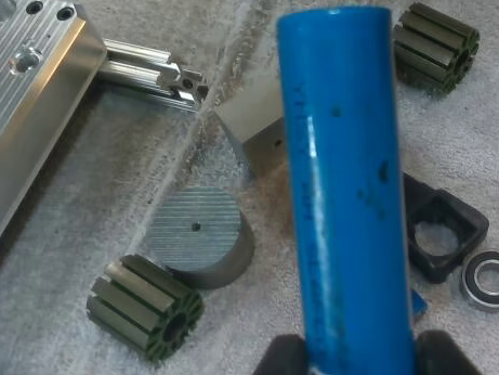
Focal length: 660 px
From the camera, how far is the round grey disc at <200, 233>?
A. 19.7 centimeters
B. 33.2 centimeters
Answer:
B
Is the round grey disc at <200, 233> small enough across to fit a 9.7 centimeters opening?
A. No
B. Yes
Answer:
B
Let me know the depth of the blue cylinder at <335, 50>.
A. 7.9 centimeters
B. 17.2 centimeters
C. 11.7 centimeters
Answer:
A
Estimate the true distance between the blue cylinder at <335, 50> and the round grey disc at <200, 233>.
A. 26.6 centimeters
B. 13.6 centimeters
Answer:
A
